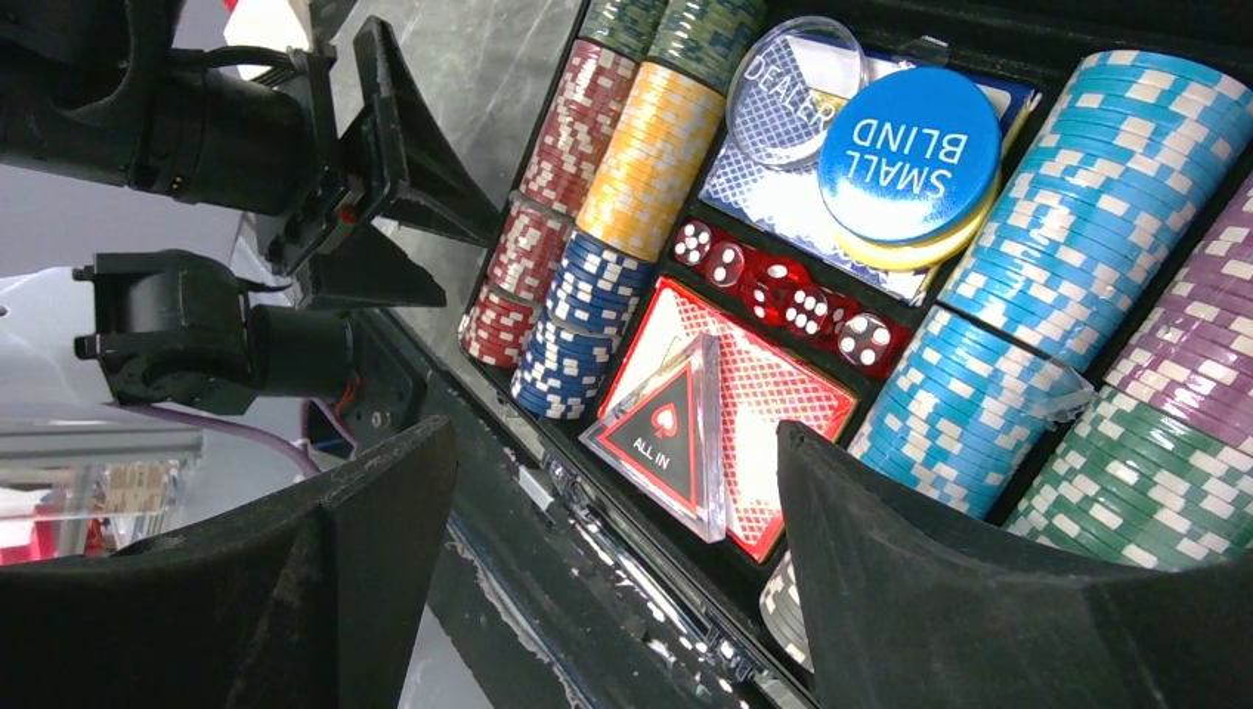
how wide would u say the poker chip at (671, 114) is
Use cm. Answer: 3.5
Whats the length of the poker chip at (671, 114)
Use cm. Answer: 6.7
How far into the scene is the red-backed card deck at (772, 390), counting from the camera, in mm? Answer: 216
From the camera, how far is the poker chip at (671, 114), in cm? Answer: 23.4
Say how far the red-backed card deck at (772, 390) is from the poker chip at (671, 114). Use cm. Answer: 10.7
